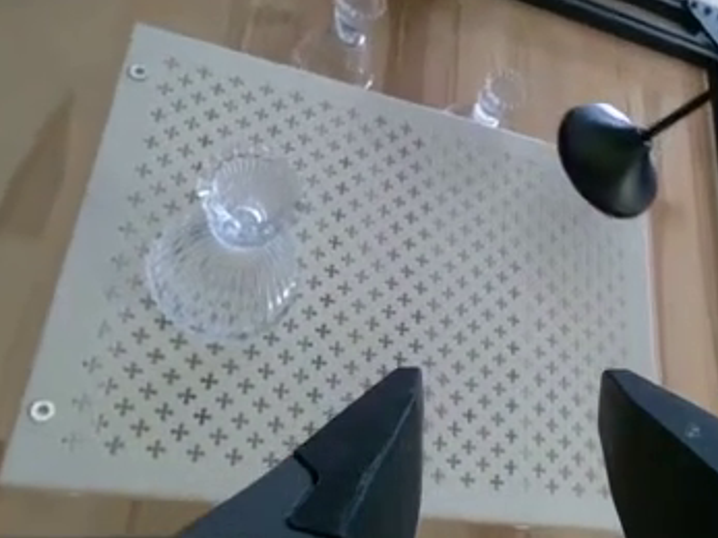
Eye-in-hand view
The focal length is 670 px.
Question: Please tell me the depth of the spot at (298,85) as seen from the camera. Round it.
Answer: 0.38 m.

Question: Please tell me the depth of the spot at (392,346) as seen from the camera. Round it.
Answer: 0.34 m.

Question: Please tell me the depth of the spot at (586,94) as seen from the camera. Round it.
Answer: 0.66 m.

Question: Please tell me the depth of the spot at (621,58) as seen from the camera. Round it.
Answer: 0.69 m.

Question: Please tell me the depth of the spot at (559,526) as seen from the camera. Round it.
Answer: 0.33 m.

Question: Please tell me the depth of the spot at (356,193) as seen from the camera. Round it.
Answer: 0.37 m.

